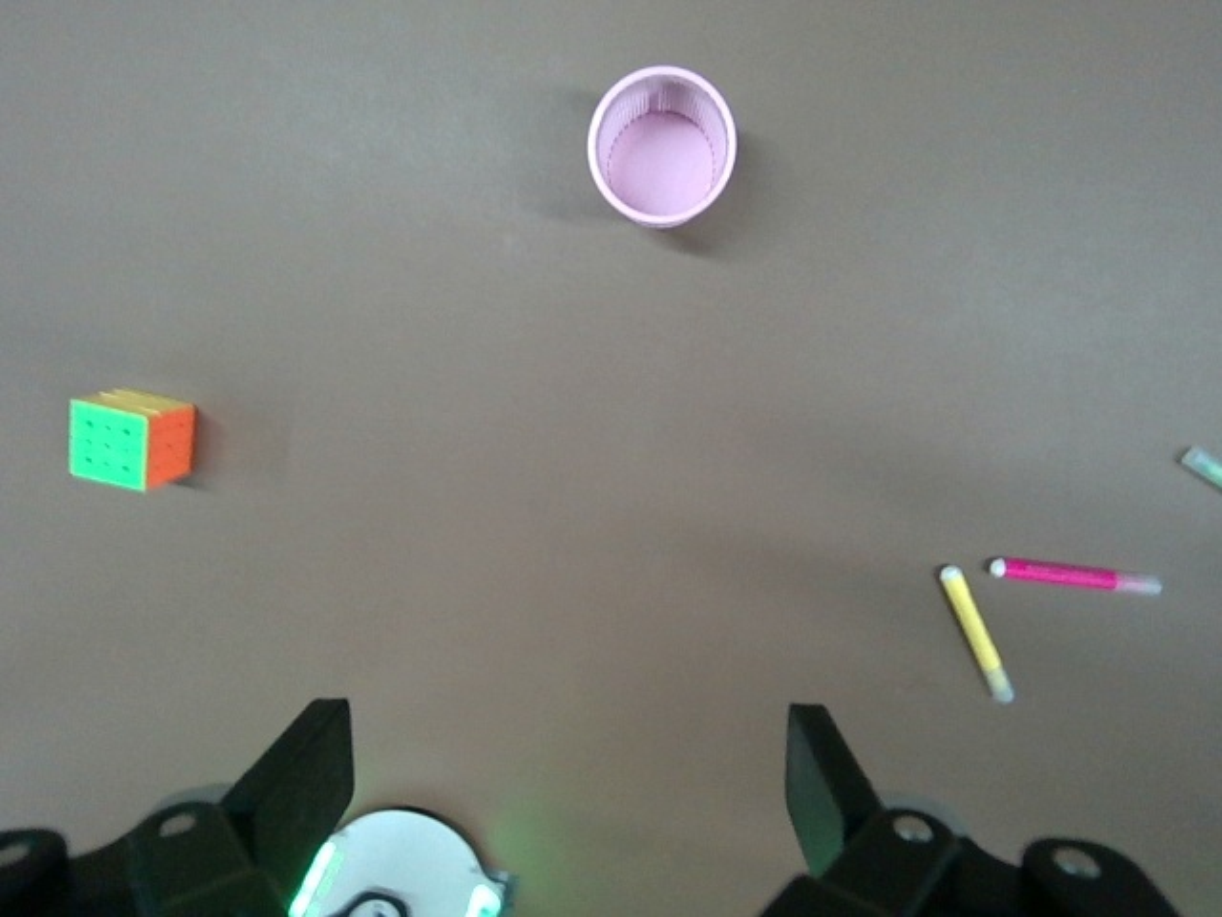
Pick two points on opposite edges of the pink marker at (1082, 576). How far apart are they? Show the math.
True size ~ 14.1 cm
Opposite edges: (989, 565), (1162, 586)
Size in the image = sqrt((1162 - 989)**2 + (586 - 565)**2) = 174 px
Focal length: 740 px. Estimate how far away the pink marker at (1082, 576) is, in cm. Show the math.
Distance from the camera = focal length * true size / size in the image = 740 * 14.1 / 174 = 60.0 cm
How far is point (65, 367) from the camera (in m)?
0.60
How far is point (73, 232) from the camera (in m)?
0.58
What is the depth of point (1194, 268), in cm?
53.7
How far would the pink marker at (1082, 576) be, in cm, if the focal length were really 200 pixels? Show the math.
Distance from the camera = focal length * true size / size in the image = 200 * 14.1 / 174 = 16.2 cm
